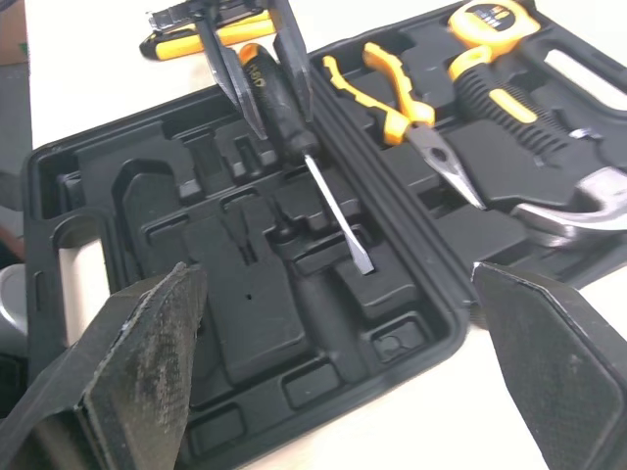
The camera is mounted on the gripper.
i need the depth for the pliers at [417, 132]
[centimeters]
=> about 23.7 centimetres
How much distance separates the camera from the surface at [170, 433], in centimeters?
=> about 7.2 centimetres
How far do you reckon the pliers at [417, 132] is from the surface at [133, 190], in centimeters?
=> about 18.4 centimetres
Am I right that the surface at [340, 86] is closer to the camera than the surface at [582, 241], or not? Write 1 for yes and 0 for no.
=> 0
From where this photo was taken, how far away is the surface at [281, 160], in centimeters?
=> about 24.3 centimetres
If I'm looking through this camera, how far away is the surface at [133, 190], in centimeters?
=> about 24.7 centimetres
